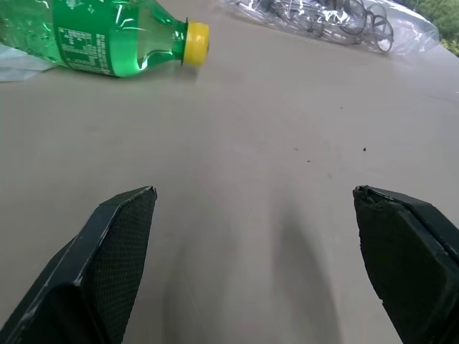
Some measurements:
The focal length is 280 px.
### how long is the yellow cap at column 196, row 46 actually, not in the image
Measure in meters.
0.027 m.

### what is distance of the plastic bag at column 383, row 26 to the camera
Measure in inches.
13.8 in.

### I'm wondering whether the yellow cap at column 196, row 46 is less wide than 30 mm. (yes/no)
Yes.

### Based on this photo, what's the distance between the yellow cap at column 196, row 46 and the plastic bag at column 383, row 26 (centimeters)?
28.9 cm.

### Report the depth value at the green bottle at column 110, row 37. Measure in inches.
6.4 in.

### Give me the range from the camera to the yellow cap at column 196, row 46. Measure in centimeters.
18.6 cm.

